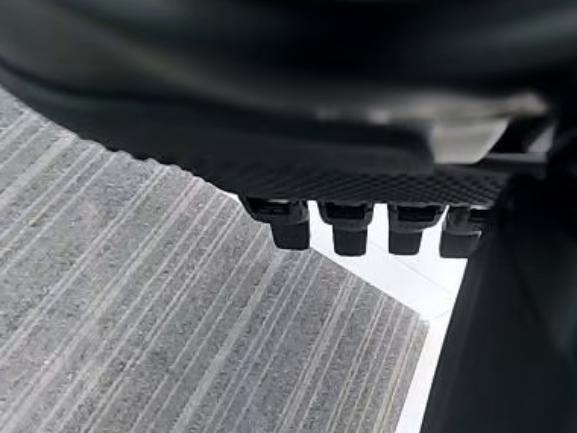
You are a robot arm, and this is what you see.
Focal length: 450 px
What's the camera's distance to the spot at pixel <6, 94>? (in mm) Looks like 712 millimeters.
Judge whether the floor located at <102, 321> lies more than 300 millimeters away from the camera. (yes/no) yes
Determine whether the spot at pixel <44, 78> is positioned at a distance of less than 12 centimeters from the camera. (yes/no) yes
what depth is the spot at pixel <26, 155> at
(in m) Depth: 0.677 meters.
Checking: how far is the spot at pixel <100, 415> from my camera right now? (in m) It's about 0.547 meters away.
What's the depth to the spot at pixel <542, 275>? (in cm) 4.3 centimeters from the camera.
